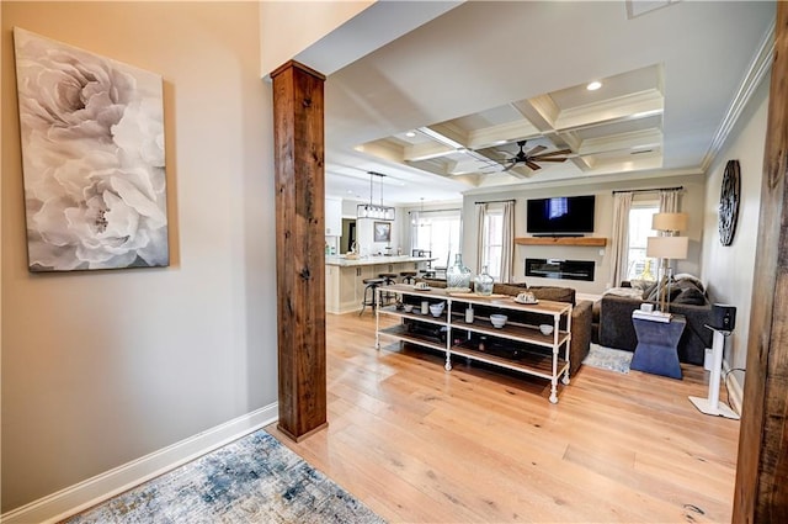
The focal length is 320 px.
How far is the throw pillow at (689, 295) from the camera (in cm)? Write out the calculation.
Edge pixels: (671, 299), (706, 303)
True size ≈ 40.0 cm
Apparent size = √((706 − 671)² + (303 − 299)²) = 35 px
Depth = focal length × true size / apparent size = 320 × 40.0 / 35 = 365.7 cm
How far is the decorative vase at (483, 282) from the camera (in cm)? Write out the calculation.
Edge pixels: (484, 266), (484, 295)
True size ≈ 31.5 cm
Apparent size = 295 − 266 = 29 px
Depth = focal length × true size / apparent size = 320 × 31.5 / 29 = 347.6 cm
